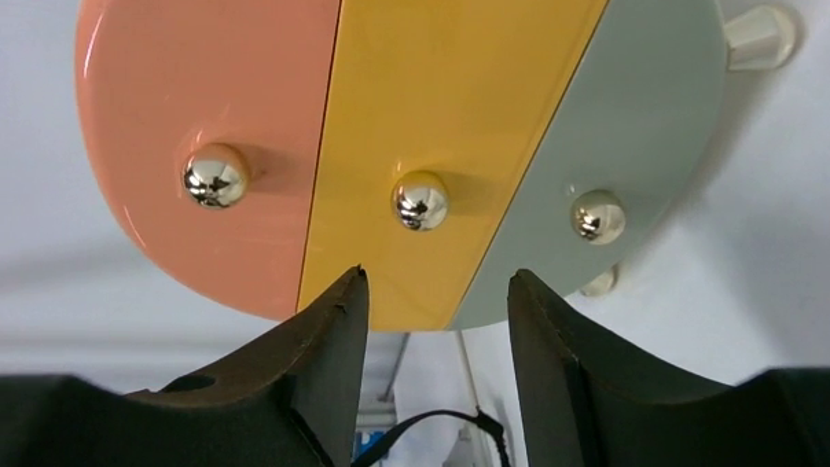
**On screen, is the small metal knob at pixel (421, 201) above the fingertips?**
Yes.

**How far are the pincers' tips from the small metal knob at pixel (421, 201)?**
Distance is 2.2 in.

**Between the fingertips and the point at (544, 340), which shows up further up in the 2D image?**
The fingertips are further up in the 2D image.

